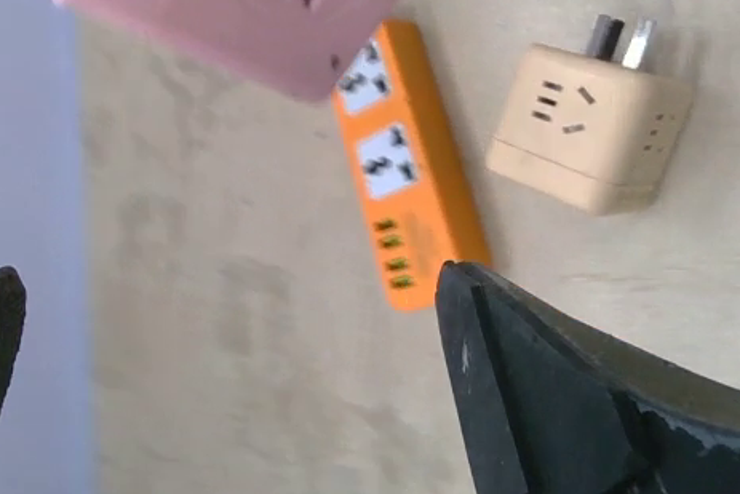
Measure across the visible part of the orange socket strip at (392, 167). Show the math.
Real span ≈ 5.7 cm
Opposite edges: (356, 179), (456, 148)
Span in the image = √((456 − 356)² + (179 − 148)²) = 105 px
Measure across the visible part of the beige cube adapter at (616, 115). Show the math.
Real span ≈ 6.9 cm
Opposite edges: (517, 75), (675, 139)
Span in the image = √((675 − 517)² + (139 − 75)²) = 170 px
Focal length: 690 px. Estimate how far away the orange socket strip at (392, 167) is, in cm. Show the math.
Distance from the camera = focal length × real span / span in the image = 690 × 5.7 / 105 = 37.5 cm
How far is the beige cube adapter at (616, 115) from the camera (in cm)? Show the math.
Distance from the camera = focal length × real span / span in the image = 690 × 6.9 / 170 = 28.0 cm
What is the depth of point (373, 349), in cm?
41.4
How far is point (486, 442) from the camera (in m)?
0.119
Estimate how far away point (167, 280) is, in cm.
57.3
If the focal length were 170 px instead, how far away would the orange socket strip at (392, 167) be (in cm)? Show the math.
Distance from the camera = focal length × real span / span in the image = 170 × 5.7 / 105 = 9.2 cm
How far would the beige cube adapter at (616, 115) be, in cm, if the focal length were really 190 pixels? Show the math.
Distance from the camera = focal length × real span / span in the image = 190 × 6.9 / 170 = 7.7 cm
